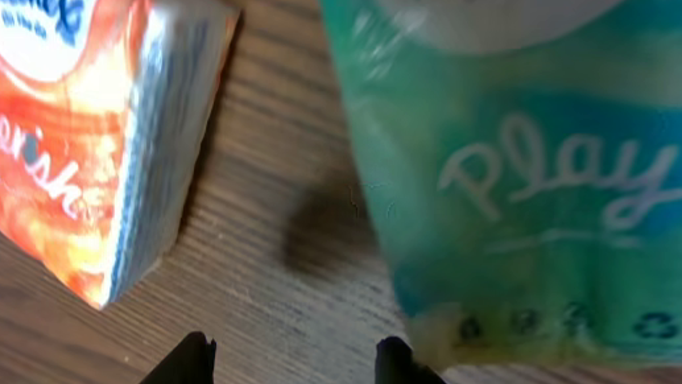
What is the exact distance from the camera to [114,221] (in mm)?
87

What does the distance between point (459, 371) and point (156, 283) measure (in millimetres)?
91

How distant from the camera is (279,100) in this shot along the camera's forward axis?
94mm

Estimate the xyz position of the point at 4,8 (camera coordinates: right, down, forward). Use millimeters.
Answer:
(-63, -34, 75)

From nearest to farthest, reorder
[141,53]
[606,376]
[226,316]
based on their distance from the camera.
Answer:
[141,53] < [606,376] < [226,316]

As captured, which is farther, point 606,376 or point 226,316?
point 226,316

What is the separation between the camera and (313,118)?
9.3 centimetres

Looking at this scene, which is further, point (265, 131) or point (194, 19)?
point (265, 131)

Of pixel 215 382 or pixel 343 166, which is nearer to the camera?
pixel 215 382

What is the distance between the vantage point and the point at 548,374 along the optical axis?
9.8 centimetres

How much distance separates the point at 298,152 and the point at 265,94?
1.5 cm

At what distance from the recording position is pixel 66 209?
0.086m

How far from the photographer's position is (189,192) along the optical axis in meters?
0.111

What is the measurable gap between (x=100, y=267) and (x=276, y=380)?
6.4cm

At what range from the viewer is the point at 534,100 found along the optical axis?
0.193ft

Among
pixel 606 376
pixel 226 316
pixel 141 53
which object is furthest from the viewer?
pixel 226 316

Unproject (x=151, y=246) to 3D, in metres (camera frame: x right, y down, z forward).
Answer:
(-0.046, 0.013, 0.101)

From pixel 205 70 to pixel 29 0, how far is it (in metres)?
0.032

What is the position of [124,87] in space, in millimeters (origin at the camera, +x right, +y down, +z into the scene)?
(-39, -19, 74)

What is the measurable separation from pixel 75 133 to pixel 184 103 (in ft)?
0.070

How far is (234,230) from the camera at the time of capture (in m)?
0.111

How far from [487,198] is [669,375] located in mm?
64

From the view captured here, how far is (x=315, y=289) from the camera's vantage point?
0.110 metres
